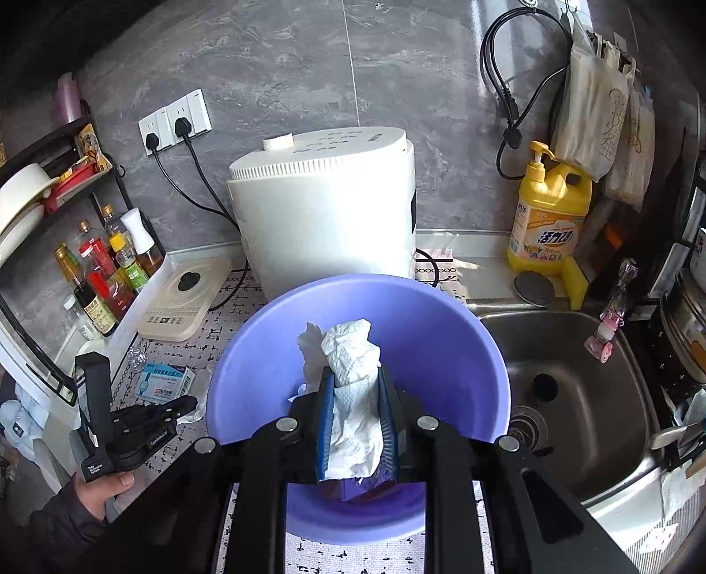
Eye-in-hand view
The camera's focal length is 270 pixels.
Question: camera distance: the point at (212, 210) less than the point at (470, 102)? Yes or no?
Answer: no

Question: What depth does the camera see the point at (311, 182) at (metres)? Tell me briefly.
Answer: 0.209 m.

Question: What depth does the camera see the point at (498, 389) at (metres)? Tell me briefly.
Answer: 0.137 m or so.

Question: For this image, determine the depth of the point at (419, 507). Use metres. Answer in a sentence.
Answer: I'd say 0.105 m.

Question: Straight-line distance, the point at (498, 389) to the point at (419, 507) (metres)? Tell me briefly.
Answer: Somewhere around 0.080 m.

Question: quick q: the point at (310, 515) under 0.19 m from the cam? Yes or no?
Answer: yes

